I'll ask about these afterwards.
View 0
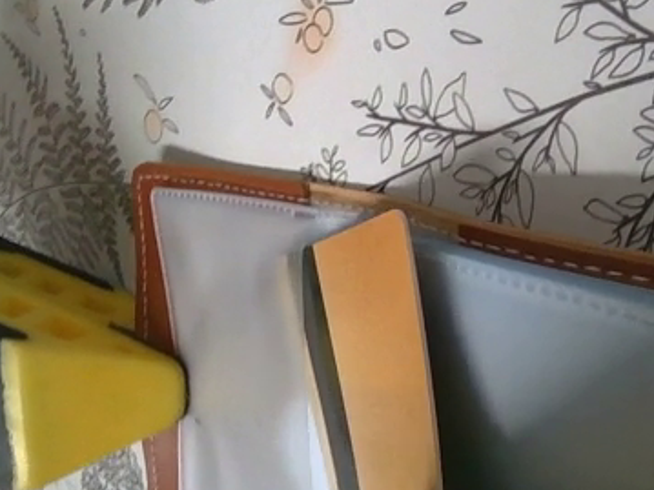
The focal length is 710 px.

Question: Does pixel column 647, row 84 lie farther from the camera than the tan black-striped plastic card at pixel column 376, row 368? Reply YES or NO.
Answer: NO

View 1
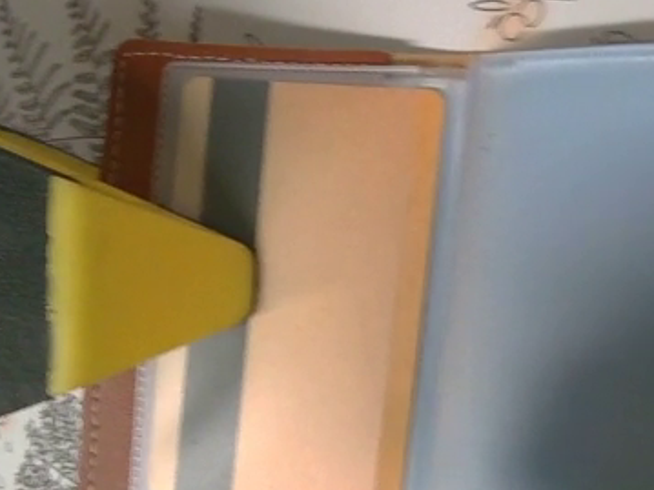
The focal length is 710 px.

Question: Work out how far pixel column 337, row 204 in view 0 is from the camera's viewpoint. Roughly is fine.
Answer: roughly 0.13 metres

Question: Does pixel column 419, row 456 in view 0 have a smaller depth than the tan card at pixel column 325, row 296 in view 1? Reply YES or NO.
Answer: YES

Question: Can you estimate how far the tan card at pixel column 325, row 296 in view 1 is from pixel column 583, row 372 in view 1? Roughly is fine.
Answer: roughly 0.05 metres

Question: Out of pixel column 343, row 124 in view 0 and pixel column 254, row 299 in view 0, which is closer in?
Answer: pixel column 343, row 124 in view 0

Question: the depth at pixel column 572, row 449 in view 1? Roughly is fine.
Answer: roughly 0.10 metres

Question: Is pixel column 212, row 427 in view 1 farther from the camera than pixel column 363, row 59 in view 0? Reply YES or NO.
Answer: YES

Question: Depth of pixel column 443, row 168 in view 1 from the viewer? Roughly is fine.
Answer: roughly 0.13 metres

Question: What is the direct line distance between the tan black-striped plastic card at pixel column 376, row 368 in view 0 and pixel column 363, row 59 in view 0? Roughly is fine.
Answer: roughly 0.05 metres

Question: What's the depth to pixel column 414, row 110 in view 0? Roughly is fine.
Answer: roughly 0.11 metres

